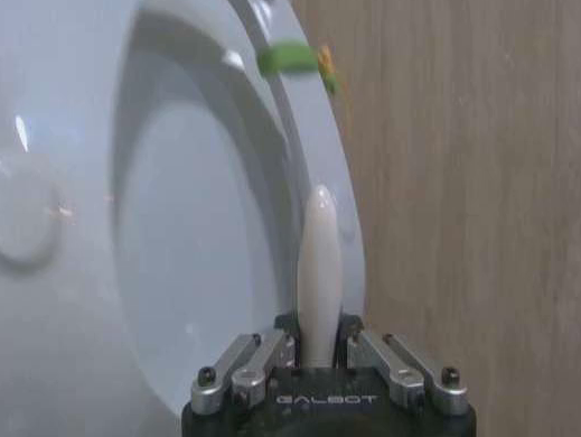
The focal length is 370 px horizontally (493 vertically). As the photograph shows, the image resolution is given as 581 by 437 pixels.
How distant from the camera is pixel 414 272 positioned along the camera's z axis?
2.401 ft

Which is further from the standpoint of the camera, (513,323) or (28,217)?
(513,323)

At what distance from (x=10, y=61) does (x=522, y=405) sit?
74.3cm

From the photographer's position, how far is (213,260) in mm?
378

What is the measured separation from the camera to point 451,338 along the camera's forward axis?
2.240ft

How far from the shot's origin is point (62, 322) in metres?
0.201

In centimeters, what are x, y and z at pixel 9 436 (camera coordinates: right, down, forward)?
(-14.1, 8.2, 18.7)

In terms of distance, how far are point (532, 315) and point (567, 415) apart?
0.401 feet

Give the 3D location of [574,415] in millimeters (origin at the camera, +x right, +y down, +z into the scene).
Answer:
(447, 232, 555)

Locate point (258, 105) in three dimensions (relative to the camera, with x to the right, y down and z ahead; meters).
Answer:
(-0.038, -0.096, 0.411)

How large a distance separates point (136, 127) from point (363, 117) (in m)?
0.584

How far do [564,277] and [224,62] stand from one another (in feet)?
1.885

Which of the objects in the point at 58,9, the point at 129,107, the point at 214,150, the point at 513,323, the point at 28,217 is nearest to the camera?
the point at 28,217

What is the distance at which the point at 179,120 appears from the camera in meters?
0.368

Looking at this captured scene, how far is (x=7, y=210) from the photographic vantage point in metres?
0.187

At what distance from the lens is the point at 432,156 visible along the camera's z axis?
2.325 ft

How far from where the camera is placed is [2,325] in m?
0.182

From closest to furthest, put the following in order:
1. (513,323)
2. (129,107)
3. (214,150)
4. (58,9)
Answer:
(58,9), (129,107), (214,150), (513,323)

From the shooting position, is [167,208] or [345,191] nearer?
[167,208]

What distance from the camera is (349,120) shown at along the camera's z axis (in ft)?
2.745

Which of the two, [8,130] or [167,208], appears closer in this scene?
[8,130]

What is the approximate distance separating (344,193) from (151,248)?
0.706 feet

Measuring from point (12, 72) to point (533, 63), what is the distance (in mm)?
700
